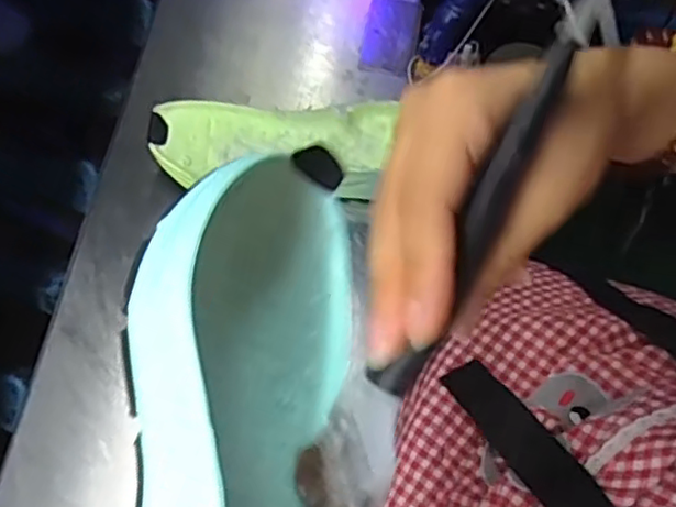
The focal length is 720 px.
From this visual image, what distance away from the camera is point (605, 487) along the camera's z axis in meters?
0.365

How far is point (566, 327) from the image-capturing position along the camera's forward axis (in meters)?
0.512

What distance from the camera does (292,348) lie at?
25.8cm

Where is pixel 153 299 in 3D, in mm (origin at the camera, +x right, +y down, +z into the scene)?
(-51, 13, 205)

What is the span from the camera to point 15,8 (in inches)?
28.57

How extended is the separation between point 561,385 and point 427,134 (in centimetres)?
32.0

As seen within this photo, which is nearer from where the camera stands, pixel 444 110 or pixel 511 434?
pixel 444 110

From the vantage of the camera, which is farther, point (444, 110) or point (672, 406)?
point (672, 406)

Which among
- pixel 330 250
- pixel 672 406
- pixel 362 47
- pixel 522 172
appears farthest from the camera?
pixel 362 47

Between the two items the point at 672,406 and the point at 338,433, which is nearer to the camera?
the point at 338,433

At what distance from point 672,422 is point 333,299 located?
217 mm

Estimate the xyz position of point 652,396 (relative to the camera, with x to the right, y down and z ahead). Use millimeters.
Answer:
(184, 84, 408)

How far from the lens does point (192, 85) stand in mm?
642

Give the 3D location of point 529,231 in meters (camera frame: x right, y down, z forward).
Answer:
(0.062, -0.007, 0.227)

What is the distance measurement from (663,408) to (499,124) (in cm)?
25.6

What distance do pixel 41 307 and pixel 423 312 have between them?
0.481m

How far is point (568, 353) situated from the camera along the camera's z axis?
19.80 inches

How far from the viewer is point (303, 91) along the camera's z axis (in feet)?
2.089

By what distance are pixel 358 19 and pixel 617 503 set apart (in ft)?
1.592

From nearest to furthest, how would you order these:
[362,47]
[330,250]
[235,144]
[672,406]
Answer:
[330,250] < [672,406] < [235,144] < [362,47]

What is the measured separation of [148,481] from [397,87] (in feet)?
1.665

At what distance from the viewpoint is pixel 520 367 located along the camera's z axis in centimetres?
51.1

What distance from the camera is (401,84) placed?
64.4cm
